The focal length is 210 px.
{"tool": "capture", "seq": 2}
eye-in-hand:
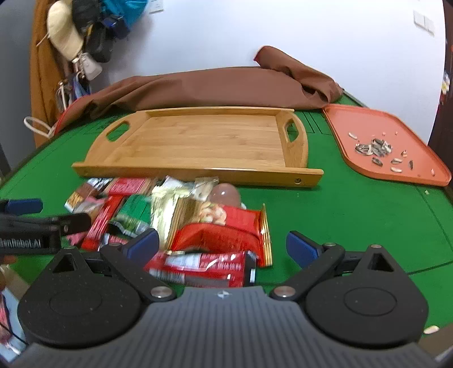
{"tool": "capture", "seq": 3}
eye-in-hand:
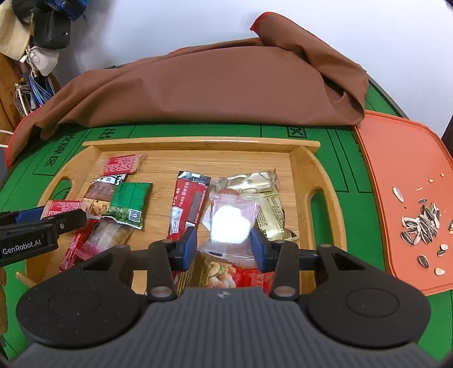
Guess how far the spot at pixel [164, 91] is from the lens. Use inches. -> Somewhere near 13.5 inches.
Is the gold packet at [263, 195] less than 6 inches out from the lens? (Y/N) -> N
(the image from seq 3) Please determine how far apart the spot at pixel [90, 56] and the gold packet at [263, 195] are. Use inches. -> It comes to 42.8 inches.
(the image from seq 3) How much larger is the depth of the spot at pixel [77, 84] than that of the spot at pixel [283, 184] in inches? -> Close to 5.6 inches.
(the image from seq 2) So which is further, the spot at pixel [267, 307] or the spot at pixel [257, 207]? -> The spot at pixel [257, 207] sits farther back.
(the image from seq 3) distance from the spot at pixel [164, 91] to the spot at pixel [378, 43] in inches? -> About 33.9 inches, straight-line.
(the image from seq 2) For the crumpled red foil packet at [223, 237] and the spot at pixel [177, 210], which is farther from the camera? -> The spot at pixel [177, 210], I'd say.
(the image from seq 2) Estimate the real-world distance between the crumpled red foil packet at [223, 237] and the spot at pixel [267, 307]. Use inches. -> The distance is about 4.6 inches.
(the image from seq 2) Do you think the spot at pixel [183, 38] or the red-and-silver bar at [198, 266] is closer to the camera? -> Closer: the red-and-silver bar at [198, 266]
